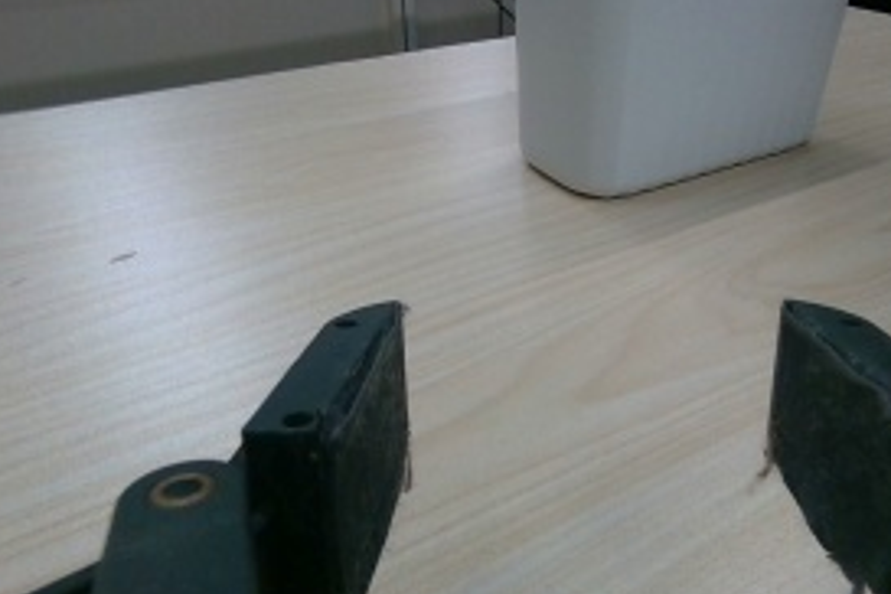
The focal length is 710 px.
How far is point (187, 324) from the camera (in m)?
0.22
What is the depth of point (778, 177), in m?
0.32
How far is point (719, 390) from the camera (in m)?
0.20
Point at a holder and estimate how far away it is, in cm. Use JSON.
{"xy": [683, 40], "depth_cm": 26.6}
